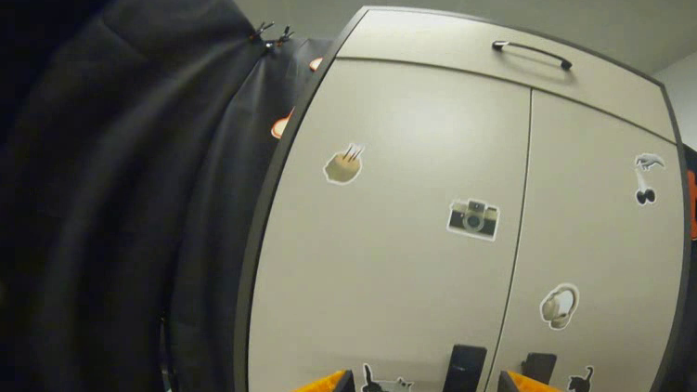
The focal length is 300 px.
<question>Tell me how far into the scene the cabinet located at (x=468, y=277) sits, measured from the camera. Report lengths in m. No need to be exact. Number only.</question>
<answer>0.22</answer>
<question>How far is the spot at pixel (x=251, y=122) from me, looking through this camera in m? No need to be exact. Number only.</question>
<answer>0.75</answer>
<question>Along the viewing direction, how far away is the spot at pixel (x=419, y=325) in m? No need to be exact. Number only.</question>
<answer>0.21</answer>
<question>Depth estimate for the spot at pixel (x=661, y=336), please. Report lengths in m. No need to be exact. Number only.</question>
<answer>0.14</answer>
